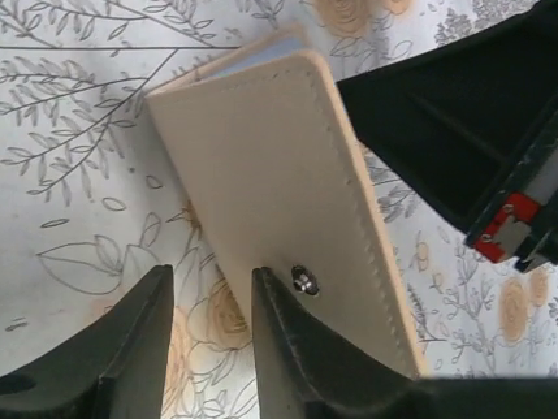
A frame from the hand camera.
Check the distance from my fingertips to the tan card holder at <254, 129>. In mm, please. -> 42 millimetres away.
